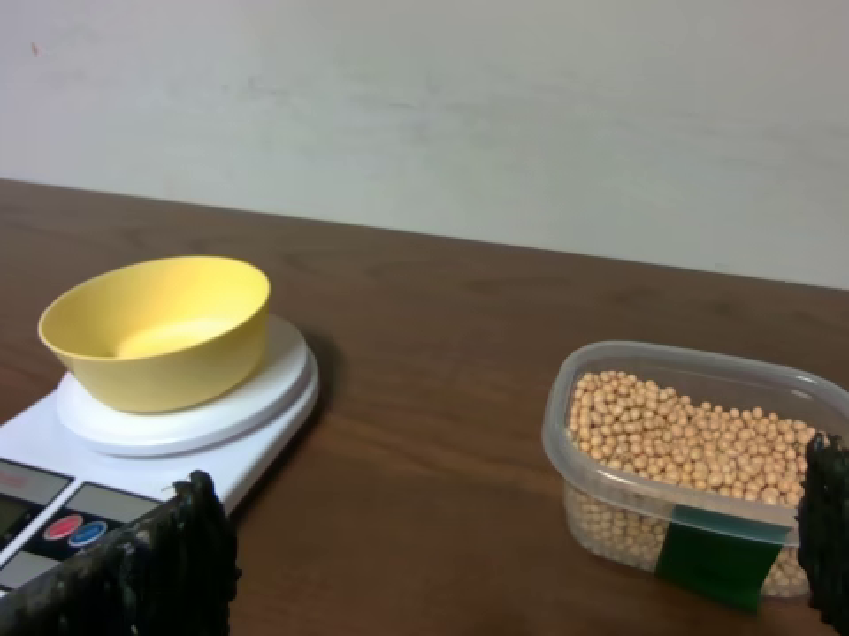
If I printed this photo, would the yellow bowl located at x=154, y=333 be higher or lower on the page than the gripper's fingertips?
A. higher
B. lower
A
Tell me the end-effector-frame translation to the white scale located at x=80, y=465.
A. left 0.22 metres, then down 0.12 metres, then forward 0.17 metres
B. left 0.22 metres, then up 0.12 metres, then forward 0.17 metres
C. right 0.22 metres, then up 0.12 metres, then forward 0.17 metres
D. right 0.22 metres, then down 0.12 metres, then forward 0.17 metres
A
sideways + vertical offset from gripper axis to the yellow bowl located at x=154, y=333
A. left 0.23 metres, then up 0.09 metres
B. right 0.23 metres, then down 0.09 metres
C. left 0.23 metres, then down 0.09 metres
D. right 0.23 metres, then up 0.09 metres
C
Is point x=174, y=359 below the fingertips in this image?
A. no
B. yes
A
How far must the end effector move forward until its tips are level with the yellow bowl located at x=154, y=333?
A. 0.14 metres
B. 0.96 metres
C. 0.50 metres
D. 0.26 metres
D
